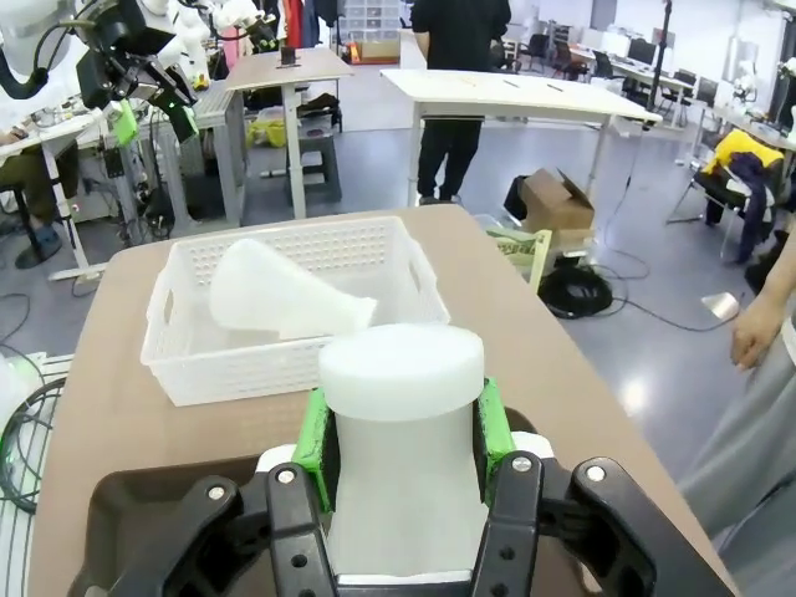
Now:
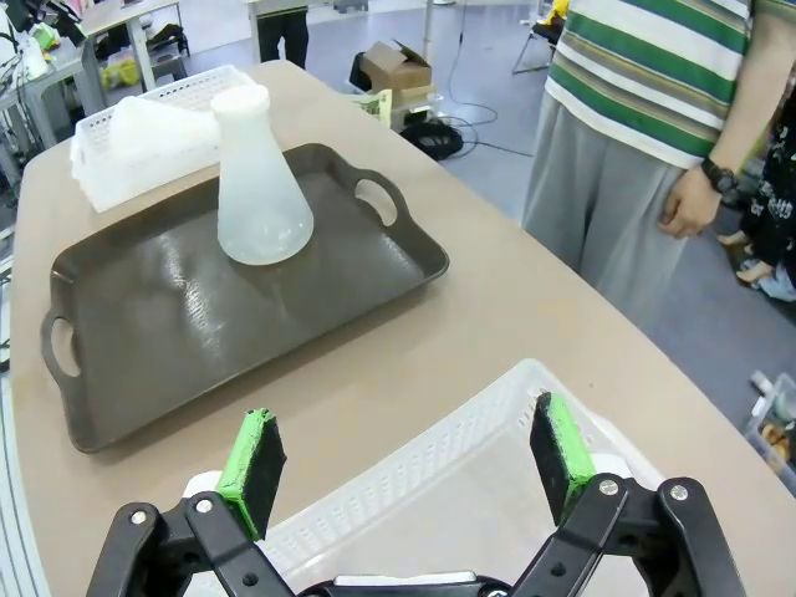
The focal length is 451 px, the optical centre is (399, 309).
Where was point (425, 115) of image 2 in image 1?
[578, 260]
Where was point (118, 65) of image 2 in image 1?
[267, 123]
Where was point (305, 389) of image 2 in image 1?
out of view
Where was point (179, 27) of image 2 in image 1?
[336, 100]
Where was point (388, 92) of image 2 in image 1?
[547, 234]
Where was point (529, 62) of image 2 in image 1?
[683, 212]
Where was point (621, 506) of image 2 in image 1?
on the gripper
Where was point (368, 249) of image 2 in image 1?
out of view
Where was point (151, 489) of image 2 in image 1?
out of view
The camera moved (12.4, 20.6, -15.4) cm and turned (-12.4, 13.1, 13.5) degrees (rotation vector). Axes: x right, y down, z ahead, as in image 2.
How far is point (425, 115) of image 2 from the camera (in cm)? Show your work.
In image 1: (578, 260)
Lens distortion: too large to triangulate
Depth by eye ≈ 228.3 cm
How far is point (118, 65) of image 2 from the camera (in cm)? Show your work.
In image 1: (267, 123)
Lens distortion: too large to triangulate
Depth by eye ≈ 293.6 cm
